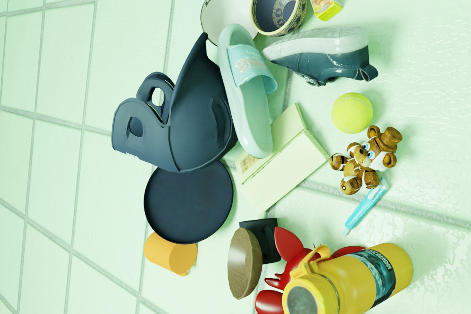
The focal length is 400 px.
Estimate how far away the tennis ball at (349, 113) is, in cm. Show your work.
Edge pixels: (330, 113), (373, 113)
True size: about 6.7 cm
Apparent size = 373 - 330 = 43 px
Distance from the camera = focal length * true size / apparent size = 400 * 6.7 / 43 = 62.3 cm
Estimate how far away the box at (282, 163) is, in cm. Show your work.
Edge pixels: (242, 193), (312, 135)
True size: about 17.0 cm
Apparent size = sqrt((312 - 242)^2 + (193 - 135)^2) = 91 px
Distance from the camera = focal length * true size / apparent size = 400 * 17.0 / 91 = 74.7 cm
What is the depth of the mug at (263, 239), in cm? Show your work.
Edge pixels: (258, 219), (264, 264)
True size: about 8.2 cm
Apparent size = sqrt((264 - 258)^2 + (264 - 219)^2) = 45 px
Distance from the camera = focal length * true size / apparent size = 400 * 8.2 / 45 = 72.9 cm
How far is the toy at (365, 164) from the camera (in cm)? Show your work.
Edge pixels: (340, 184), (402, 136)
True size: about 12.0 cm
Apparent size = sqrt((402 - 340)^2 + (184 - 136)^2) = 78 px
Distance from the camera = focal length * true size / apparent size = 400 * 12.0 / 78 = 61.5 cm
